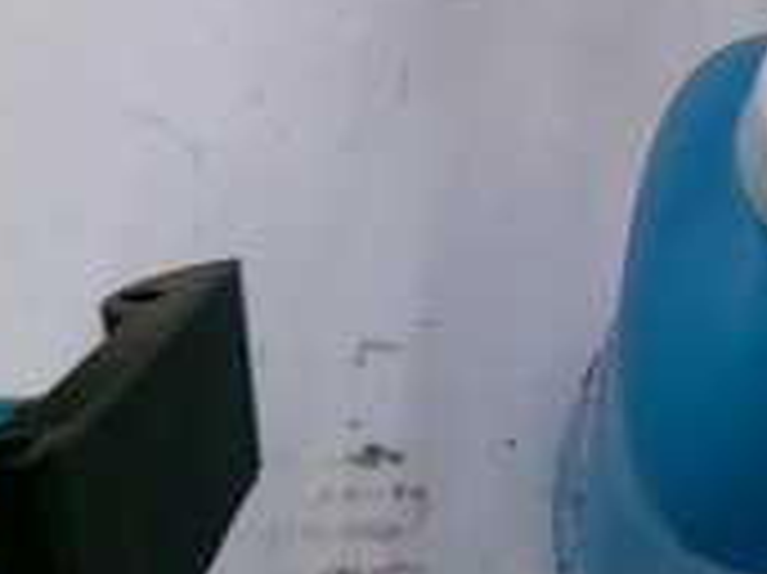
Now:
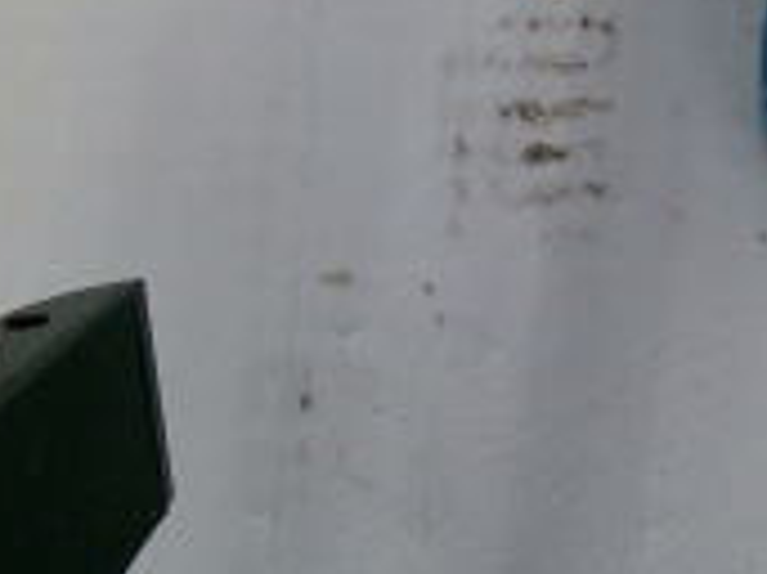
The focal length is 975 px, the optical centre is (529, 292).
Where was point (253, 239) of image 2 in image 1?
out of view
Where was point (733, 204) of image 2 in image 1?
out of view
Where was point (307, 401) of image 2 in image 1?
out of view
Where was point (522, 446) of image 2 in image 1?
out of view
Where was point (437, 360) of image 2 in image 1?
out of view
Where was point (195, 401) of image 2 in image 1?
out of view
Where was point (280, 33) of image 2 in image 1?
hidden
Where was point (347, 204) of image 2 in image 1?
out of view
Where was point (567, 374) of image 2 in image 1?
out of view
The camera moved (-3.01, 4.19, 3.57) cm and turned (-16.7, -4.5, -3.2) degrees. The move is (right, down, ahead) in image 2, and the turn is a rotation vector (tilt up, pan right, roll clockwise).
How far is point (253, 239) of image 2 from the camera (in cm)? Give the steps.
Match in image 1: out of view, so can't triangulate
Estimated depth ~ 24.5 cm
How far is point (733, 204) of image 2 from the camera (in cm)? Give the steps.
Match in image 1: out of view, so can't triangulate
Estimated depth ~ 24.3 cm
